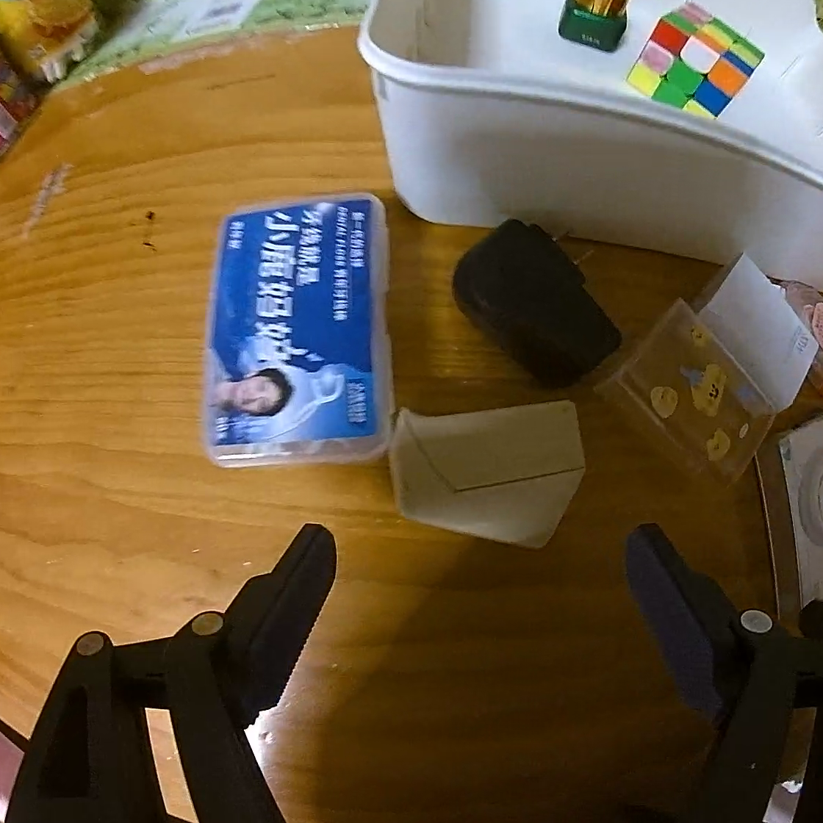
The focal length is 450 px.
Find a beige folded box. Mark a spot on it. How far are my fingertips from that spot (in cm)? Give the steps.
Where the fingertips would meet: at (475, 530), depth ≈ 13.1 cm
Beige folded box: at (487, 468), depth ≈ 13.4 cm
Forward = object depth − fingertip depth = 13.4 − 13.1 = 0.3 cm
Right of the fingertips ≈ 0.4 cm
Down from the fingertips ≈ -1.8 cm
Total distance = √(forward² + right² + down²) = √(0.3² + 0.4² + (-1.8)²) = 1.9 cm
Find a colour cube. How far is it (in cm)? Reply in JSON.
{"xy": [694, 59], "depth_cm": 15.8}
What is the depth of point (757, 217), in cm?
13.5
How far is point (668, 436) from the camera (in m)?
0.14
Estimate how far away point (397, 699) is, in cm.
14.2
